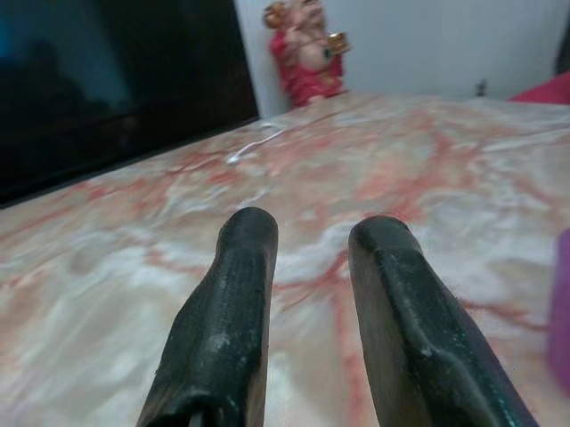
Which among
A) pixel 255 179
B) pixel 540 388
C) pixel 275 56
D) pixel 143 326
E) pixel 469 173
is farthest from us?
pixel 275 56

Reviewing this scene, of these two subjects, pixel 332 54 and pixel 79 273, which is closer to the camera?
pixel 79 273

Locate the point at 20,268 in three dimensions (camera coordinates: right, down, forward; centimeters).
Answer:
(-30.9, 6.2, 41.3)

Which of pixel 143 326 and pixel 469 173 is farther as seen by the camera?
pixel 469 173

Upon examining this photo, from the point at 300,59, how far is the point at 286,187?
0.919 metres

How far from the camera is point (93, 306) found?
12.93 inches

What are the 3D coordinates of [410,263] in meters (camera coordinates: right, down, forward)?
(0.025, 0.010, 0.074)

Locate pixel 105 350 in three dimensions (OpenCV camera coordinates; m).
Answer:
(-0.142, 0.106, 0.278)

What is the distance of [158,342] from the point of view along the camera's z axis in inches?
10.89

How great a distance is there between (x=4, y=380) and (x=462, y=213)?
1.375ft

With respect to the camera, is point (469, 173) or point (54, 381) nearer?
point (54, 381)

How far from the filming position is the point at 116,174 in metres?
0.661

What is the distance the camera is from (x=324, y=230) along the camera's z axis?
0.376 m

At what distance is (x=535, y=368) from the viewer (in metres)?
0.211

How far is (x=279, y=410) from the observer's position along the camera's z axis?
0.701 feet

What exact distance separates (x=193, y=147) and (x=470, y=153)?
509 millimetres

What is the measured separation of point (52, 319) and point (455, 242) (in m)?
0.368

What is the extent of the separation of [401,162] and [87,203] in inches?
18.79

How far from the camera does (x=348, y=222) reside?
383 mm

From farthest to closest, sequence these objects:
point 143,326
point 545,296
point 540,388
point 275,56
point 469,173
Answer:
point 275,56
point 469,173
point 143,326
point 545,296
point 540,388

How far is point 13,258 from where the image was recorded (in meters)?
0.438

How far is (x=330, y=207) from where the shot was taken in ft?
1.373

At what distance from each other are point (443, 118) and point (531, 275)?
43.5 cm
